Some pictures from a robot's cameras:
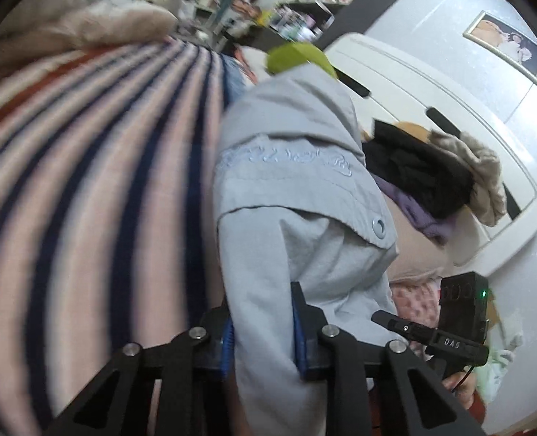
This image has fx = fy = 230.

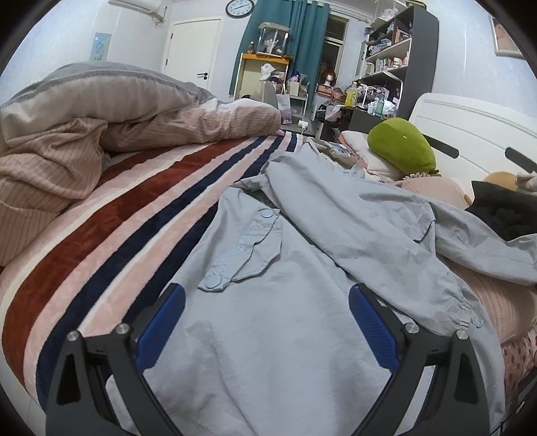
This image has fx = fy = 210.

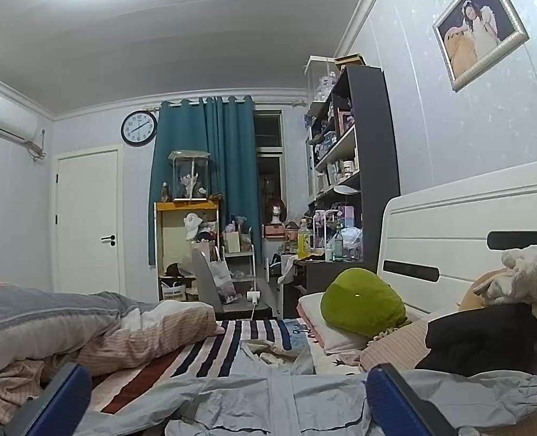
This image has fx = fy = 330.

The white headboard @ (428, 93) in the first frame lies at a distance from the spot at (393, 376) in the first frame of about 1062mm.
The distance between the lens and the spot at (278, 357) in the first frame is 76mm.
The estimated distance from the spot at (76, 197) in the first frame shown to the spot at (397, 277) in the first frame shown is 459mm.
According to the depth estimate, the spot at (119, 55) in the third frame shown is 2436mm from the camera.
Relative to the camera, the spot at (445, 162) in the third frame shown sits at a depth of 1352mm.
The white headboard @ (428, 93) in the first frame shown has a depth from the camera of 661mm.
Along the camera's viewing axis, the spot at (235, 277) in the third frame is 3118mm out.
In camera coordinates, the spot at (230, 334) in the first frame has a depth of 81mm.
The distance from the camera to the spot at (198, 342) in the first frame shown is 69mm.
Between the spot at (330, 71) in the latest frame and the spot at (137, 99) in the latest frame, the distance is 2138mm.
